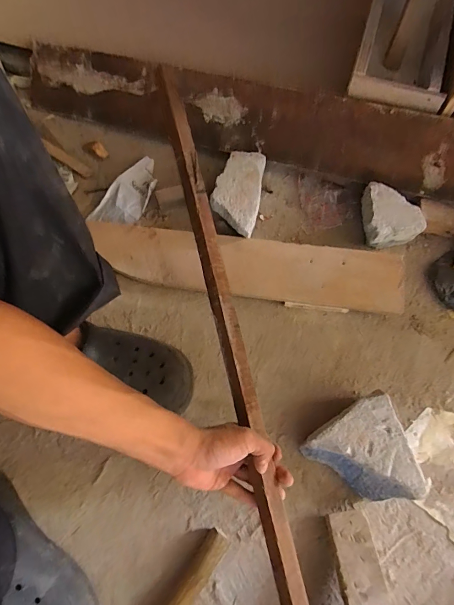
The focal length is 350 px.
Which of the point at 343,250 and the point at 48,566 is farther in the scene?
the point at 343,250

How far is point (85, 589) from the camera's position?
42.9cm

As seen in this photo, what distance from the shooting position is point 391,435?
45.5cm

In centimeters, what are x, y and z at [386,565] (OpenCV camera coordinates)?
(21.0, 34.7, 46.6)

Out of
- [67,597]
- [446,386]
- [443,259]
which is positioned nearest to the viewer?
[67,597]

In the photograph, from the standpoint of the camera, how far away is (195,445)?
1.240 feet

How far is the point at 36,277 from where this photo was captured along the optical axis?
37.3 centimetres

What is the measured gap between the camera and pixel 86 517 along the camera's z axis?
1.589 ft

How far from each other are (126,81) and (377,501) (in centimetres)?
81.8

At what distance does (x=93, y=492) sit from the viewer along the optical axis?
49.5 centimetres

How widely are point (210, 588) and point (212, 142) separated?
0.703 meters

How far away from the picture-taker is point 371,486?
475mm

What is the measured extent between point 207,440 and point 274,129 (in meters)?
0.538

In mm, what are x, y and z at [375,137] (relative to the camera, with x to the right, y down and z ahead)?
(250, -278, 594)

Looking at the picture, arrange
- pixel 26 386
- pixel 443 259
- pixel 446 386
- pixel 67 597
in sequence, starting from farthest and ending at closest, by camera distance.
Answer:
pixel 443 259 > pixel 446 386 > pixel 67 597 > pixel 26 386

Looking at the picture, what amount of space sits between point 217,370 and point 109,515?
0.247m

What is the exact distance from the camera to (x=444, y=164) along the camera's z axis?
581 mm

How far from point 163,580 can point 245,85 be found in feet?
2.525

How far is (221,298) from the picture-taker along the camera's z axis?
17.74 inches

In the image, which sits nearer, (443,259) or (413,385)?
(413,385)

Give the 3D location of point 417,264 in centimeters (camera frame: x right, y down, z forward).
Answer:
(33.5, -6.7, 62.2)

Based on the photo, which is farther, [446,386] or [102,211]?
[102,211]

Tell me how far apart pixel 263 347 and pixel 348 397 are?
150mm
